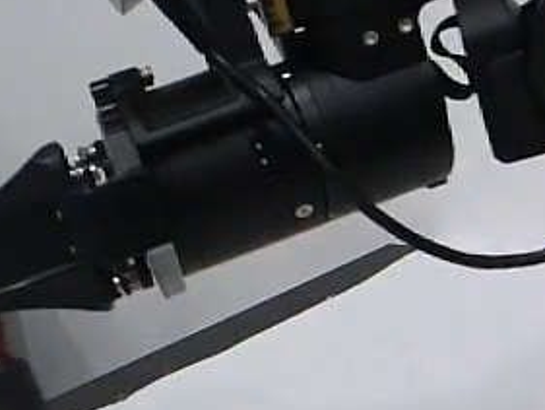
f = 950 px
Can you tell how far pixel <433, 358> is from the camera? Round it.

about 0.65 m

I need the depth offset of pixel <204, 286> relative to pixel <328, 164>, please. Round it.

about 0.87 m

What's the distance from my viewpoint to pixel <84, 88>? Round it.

about 1.22 m

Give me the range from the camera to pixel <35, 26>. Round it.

about 1.24 m

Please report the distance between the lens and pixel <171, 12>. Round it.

about 0.30 m

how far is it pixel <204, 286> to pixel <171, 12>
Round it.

about 0.89 m

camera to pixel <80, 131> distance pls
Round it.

about 1.25 m

